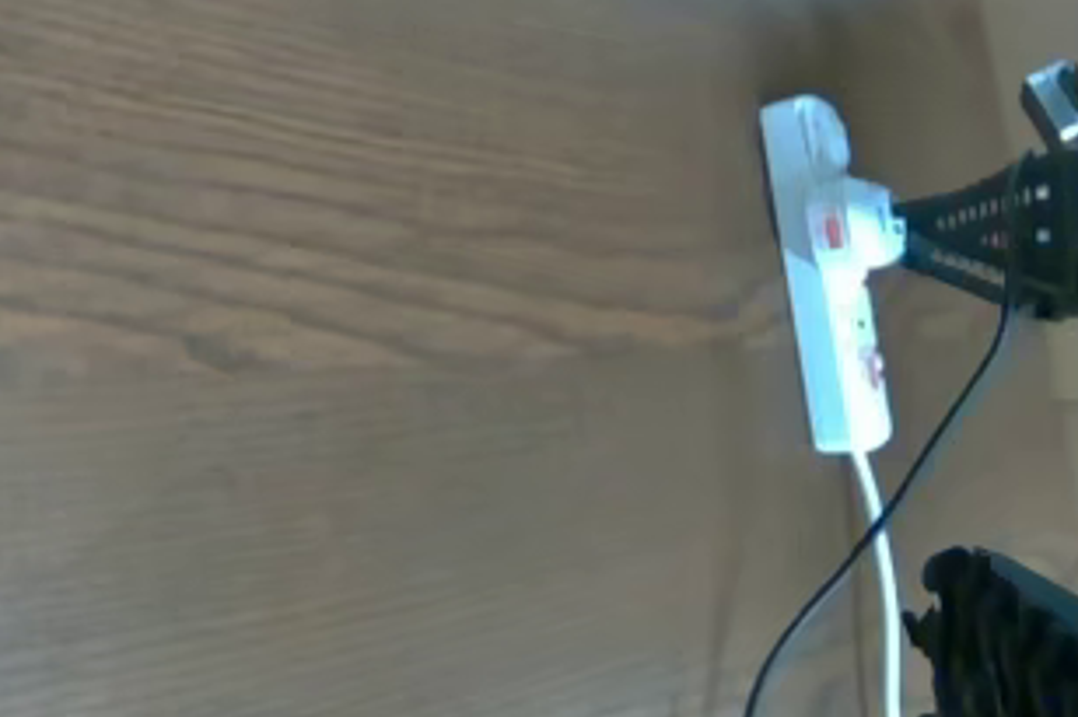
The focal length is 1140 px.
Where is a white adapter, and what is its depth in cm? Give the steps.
Location: (841, 236)
Edges: (819, 100), (876, 445)
Size in the image = √((876 - 819)² + (445 - 100)²) = 350 px
Actual size ≈ 20.3 cm
Distance = focal length · actual size / size in the image = 1140 · 20.3 / 350 = 66.1 cm
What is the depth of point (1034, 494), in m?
0.881
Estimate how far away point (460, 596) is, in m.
0.438
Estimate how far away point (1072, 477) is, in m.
0.935
